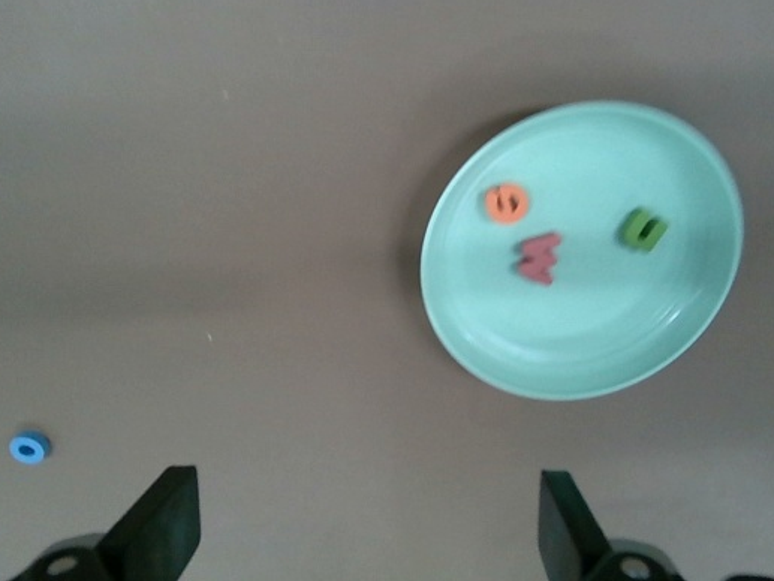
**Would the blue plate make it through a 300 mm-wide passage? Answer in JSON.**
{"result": true}

